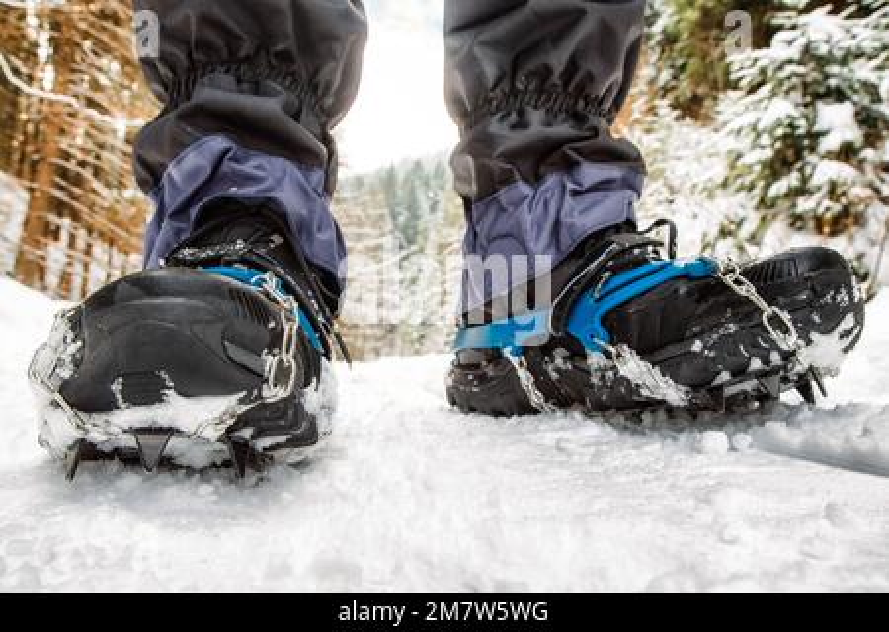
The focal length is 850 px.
**Question:** please estimate depth for the blue crampon strap near (583, 311)
Report lengths in millimeters. A rough figure will do. Answer in JSON.
**Answer:** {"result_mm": 517}

